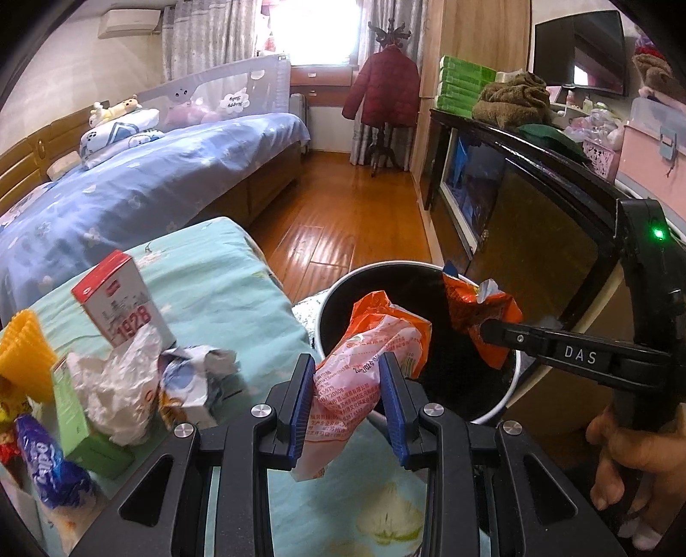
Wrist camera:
Tell me the distance from the camera to the crushed blue-and-white carton at pixel (193, 386). [cm] Number only.
=> 11.7
Tell me the distance from the camera to the spot at pixel (301, 73). [cm] Number only.
=> 172.5
Tell me the distance from the camera to the orange-and-pink plastic wrapper at pixel (369, 343). [cm] Number only.
=> 12.3
Tell me the distance from the camera to the tabletop at pixel (223, 283). [cm] Number only.
=> 20.2
